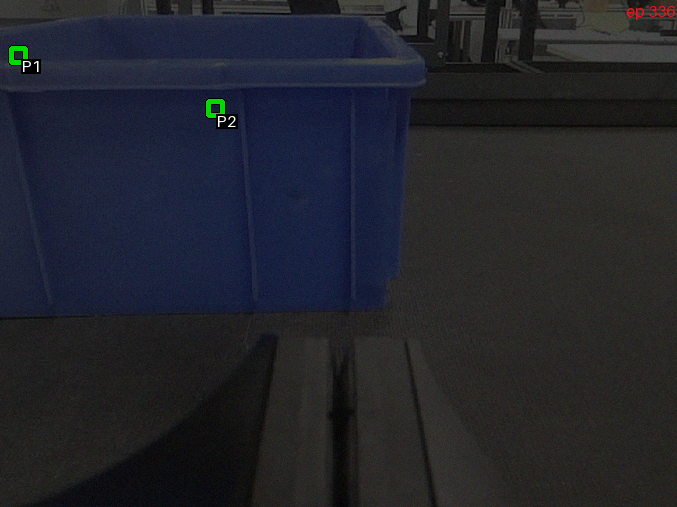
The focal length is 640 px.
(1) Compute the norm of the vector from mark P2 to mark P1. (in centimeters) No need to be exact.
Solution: 26
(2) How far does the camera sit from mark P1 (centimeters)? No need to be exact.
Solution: 53
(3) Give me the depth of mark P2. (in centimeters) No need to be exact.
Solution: 38
